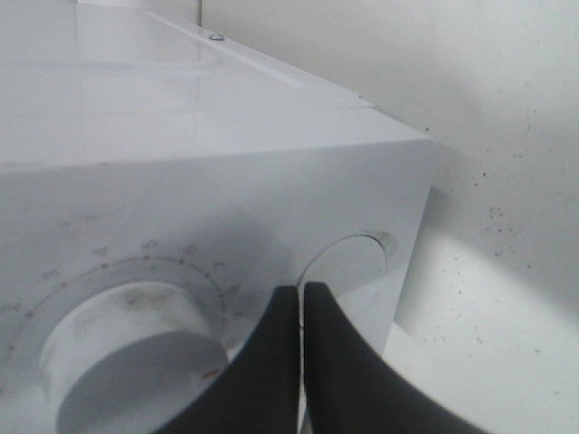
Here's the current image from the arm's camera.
What's the as-the-crow-flies distance from pixel (530, 181) to the release button at pixel (352, 262) (mm)? Reply in plain English.
Straight-line distance, pixel (530, 181) to the release button at pixel (352, 262): 54 millimeters.
Find the distance between pixel (443, 54) and the camera. Use mm. Answer in a sentence.
Pixel (443, 54) is at a depth of 148 millimeters.
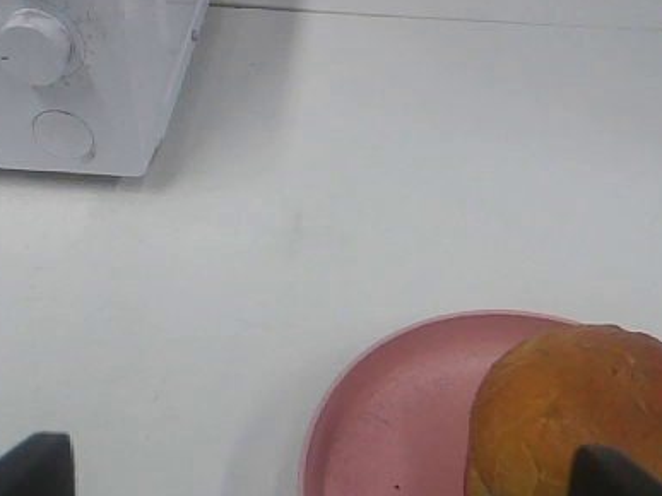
What's the as-the-crow-flies distance from pixel (118, 88) to the burger at pixel (608, 392) (mm)? Tell me briefly.
Straight-line distance, pixel (118, 88) to the burger at pixel (608, 392): 310 millimeters.
Find the distance between pixel (9, 274) and the camera. Use mm. Answer in a sentence.
Pixel (9, 274) is at a depth of 487 millimeters.
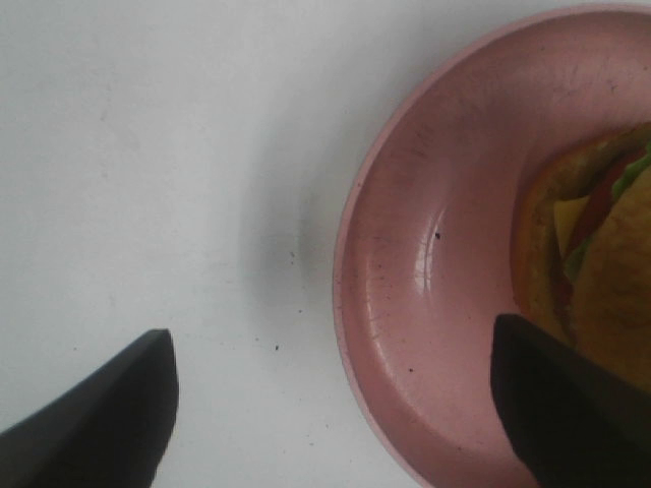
What's the as-the-crow-flies distance from pixel (522, 215) to the plate at pixel (437, 306) (mm)? Tell me briefly.
Straight-line distance, pixel (522, 215) to the plate at pixel (437, 306): 50 millimeters.
Find the distance between pixel (522, 215) and the camera. Use mm. Answer in a sentence.
Pixel (522, 215) is at a depth of 205 millimeters.
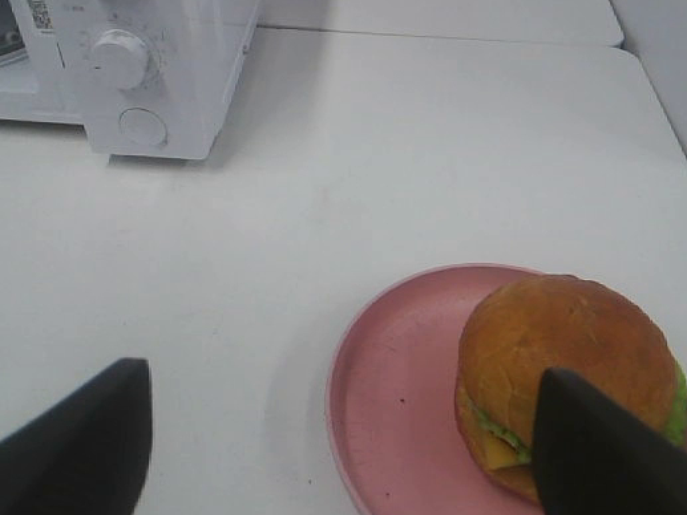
What's the as-the-crow-flies distance from the pink plate at pixel (386, 434) to the burger at pixel (564, 341) (mm)? Reply in plain English.
Straight-line distance, the pink plate at pixel (386, 434) to the burger at pixel (564, 341): 122 millimeters.
Find the distance between pixel (101, 507) and the camera. Use mm. Answer in a sentence.
Pixel (101, 507) is at a depth of 95 millimeters.
